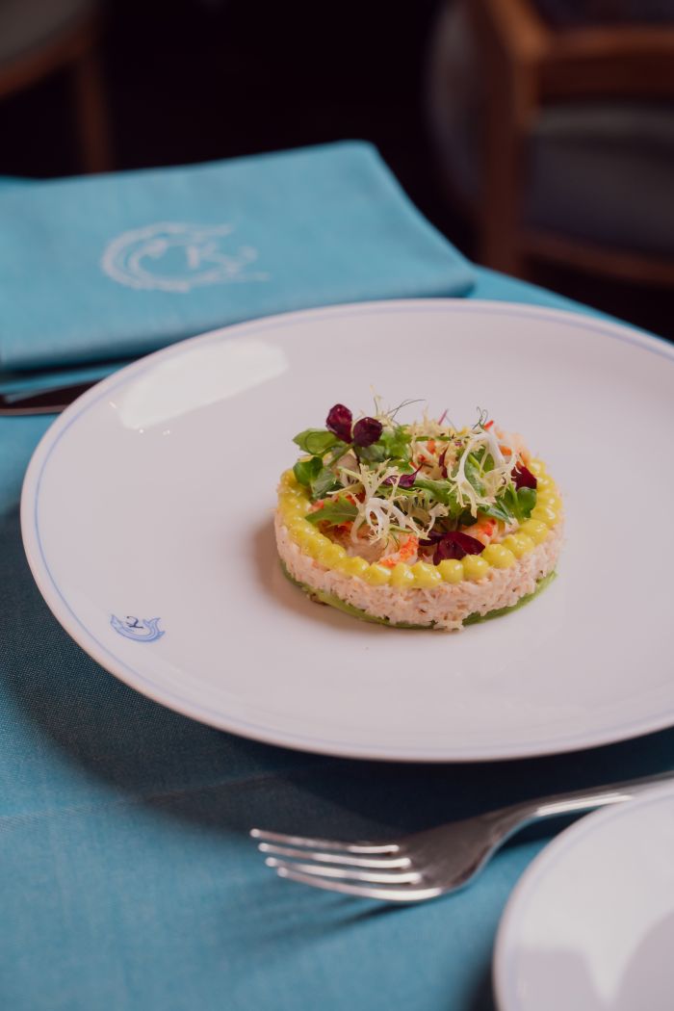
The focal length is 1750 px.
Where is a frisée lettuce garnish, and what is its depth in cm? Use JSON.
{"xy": [414, 481], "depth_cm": 63.3}
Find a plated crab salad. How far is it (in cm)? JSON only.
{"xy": [416, 519], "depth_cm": 63.8}
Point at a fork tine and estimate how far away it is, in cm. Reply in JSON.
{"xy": [361, 888], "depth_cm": 51.0}
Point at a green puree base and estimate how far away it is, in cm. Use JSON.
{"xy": [404, 625], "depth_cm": 60.7}
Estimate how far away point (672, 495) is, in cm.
66.9
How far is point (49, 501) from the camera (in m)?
0.64
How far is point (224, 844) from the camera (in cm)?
54.2
